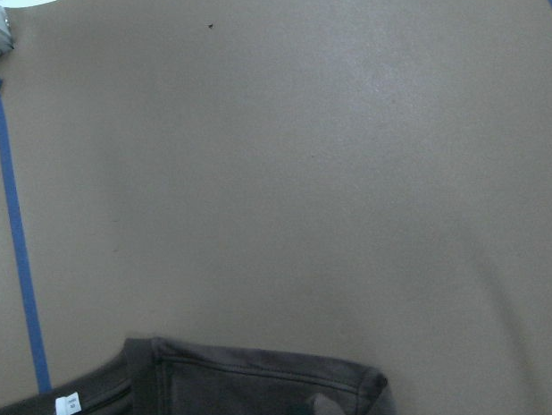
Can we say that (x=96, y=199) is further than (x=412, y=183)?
Yes

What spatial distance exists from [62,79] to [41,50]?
0.117 feet

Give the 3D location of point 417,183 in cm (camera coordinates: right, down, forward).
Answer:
(8.8, -1.5, 25.6)

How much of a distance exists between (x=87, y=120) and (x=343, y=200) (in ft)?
0.662

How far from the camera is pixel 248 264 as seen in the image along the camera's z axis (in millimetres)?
267

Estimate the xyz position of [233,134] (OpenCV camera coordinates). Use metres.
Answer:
(-0.029, -0.050, 0.286)

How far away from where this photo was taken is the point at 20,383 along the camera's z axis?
0.287 m

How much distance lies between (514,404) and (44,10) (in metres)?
0.434

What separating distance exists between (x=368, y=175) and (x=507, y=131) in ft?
0.287

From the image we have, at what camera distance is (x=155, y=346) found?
0.888 ft

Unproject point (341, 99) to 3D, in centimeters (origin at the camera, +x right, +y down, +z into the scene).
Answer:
(4.4, -7.2, 27.5)

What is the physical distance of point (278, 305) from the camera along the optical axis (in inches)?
10.19

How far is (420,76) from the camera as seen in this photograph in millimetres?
268

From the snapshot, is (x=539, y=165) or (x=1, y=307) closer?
(x=539, y=165)

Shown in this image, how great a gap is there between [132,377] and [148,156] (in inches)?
5.93

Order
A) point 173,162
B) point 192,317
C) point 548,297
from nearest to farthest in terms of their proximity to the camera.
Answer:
1. point 548,297
2. point 192,317
3. point 173,162

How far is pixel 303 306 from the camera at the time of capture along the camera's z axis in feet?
0.840

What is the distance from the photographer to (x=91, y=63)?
32.0 cm

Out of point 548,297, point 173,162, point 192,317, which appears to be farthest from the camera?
point 173,162

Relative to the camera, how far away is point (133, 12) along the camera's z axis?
321mm

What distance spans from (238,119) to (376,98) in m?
0.094

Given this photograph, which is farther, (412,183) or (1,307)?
(1,307)

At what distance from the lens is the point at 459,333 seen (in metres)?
0.237
